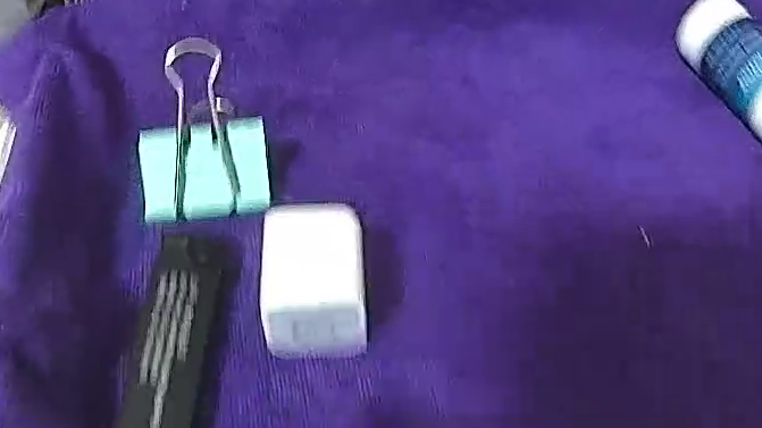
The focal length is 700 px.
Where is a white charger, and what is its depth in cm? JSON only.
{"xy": [311, 269], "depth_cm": 18.1}
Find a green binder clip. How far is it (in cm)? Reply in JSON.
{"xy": [204, 167], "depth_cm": 21.4}
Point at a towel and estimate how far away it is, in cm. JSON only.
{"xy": [589, 253], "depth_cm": 21.9}
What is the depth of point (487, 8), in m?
0.263
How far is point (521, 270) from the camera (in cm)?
21.4
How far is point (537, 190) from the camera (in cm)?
23.2
